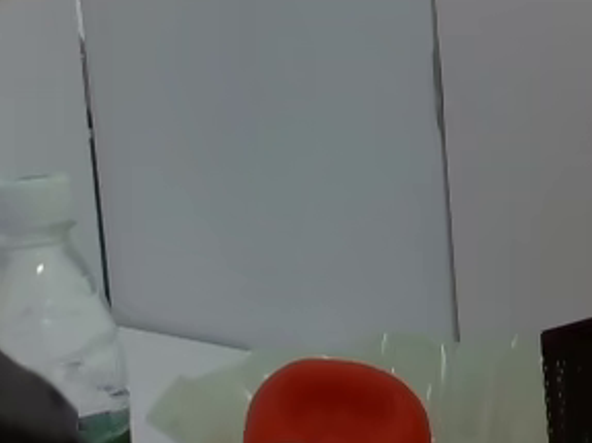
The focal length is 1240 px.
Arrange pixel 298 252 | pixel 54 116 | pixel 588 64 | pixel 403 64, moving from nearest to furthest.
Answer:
pixel 588 64 → pixel 403 64 → pixel 298 252 → pixel 54 116

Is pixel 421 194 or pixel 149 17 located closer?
pixel 421 194

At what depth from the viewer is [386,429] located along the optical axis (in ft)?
1.83

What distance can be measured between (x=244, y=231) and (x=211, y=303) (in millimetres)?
76

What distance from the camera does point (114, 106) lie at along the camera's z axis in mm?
1009

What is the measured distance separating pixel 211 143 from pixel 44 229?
1.566 feet

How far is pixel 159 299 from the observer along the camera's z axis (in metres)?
1.00

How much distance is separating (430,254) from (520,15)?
0.539 feet

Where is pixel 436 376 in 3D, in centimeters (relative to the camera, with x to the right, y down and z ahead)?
(7.5, 8.2, 67.0)

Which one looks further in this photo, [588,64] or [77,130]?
[77,130]

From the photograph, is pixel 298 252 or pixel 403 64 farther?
pixel 298 252

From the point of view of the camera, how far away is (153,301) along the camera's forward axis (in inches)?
39.86

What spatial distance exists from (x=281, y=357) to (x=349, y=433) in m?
0.11

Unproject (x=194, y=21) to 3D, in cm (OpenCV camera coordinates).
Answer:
(-7.5, -14.8, 91.4)

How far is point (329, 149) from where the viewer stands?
82.8 centimetres

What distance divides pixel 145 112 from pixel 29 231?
53.7 cm

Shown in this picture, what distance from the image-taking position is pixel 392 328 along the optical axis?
31.84 inches

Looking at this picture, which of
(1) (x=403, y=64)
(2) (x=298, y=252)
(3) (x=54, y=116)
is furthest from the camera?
(3) (x=54, y=116)

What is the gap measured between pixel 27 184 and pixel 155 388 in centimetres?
41.9

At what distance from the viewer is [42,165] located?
3.343 feet

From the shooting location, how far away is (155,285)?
1006 mm

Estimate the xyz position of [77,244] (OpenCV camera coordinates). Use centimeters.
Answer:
(-18.3, 1.9, 104.3)

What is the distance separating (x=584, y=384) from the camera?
43.2 cm
